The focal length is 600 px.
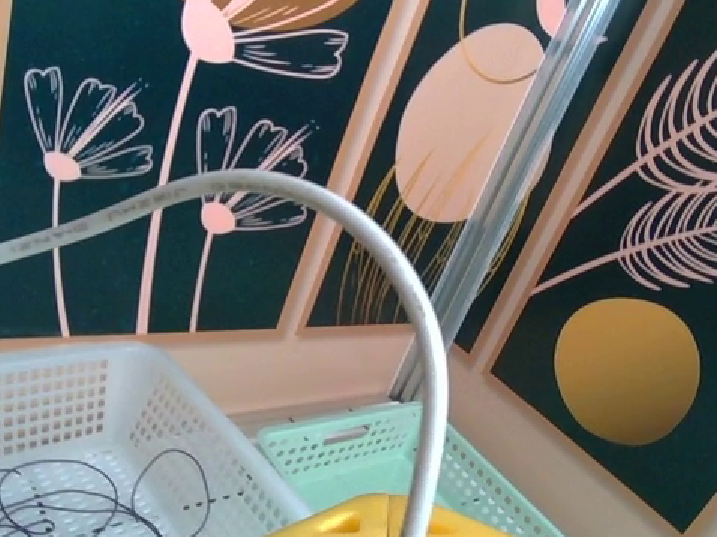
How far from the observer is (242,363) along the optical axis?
0.711 meters

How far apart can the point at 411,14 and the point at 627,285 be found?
1.278 feet

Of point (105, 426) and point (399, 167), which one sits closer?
point (105, 426)

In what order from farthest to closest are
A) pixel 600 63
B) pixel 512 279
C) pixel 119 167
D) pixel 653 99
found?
pixel 512 279 → pixel 600 63 → pixel 653 99 → pixel 119 167

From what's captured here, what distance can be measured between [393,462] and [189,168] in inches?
16.99

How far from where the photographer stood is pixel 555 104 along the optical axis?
29.62 inches

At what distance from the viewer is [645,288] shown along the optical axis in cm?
67.3

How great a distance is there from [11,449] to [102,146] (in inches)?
11.18

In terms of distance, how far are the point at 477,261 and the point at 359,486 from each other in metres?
0.350

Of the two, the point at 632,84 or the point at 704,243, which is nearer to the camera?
the point at 704,243

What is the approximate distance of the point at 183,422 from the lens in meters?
0.554

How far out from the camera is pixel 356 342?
2.676 ft

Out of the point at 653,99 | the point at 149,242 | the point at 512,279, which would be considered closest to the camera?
the point at 149,242

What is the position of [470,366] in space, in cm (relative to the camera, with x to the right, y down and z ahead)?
(16.4, 14.4, 85.7)

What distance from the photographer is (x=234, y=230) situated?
2.003ft

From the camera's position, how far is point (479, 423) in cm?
83.8

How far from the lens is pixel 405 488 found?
701 millimetres

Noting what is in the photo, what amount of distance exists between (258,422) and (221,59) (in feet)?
1.432

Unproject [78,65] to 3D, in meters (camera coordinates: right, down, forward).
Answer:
(-0.208, -0.151, 0.458)

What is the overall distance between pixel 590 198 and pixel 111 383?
0.584 m

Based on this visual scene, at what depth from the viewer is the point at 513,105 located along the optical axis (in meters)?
0.761

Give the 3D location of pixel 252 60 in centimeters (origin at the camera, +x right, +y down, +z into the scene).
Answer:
(-9.2, -18.1, 53.4)

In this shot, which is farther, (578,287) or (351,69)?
(578,287)
